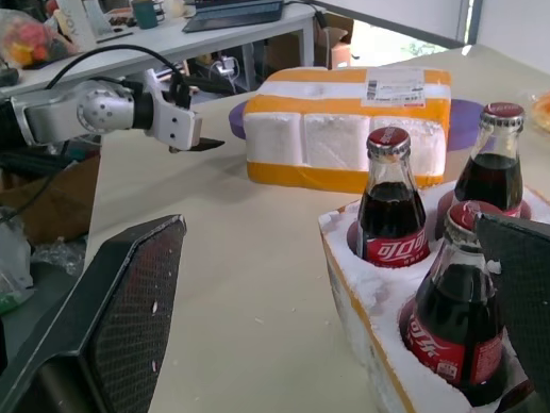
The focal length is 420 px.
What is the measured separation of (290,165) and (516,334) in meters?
0.453

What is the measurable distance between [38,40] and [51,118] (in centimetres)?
104.4

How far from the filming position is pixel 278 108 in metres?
0.514

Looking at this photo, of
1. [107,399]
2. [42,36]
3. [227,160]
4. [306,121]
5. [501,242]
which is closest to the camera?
[107,399]

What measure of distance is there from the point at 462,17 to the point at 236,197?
2.502 feet

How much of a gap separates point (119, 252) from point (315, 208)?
44.8 cm

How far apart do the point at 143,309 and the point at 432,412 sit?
193mm

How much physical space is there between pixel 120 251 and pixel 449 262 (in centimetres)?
18.6

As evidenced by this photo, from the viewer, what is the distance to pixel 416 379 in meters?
0.228

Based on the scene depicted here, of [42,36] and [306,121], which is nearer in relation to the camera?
[306,121]

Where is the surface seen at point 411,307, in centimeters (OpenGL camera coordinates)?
(8.8, -6.5, -27.1)

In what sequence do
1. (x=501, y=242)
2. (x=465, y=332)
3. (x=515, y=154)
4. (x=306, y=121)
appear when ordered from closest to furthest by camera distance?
(x=501, y=242), (x=465, y=332), (x=515, y=154), (x=306, y=121)

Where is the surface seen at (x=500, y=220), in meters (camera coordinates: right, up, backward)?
(0.049, -0.003, -0.092)

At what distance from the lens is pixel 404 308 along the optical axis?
27.1cm

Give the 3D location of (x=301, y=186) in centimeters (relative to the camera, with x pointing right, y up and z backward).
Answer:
(3.5, 2.6, -55.0)

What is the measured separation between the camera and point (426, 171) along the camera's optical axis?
0.484 meters

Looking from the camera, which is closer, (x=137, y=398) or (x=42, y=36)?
(x=137, y=398)

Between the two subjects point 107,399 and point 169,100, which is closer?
point 107,399

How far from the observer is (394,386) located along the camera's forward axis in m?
0.241

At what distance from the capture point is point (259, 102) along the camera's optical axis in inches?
21.06

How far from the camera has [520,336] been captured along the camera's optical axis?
8.4cm

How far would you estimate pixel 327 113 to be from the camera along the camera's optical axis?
1.609 ft

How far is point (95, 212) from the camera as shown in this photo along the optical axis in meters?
0.571
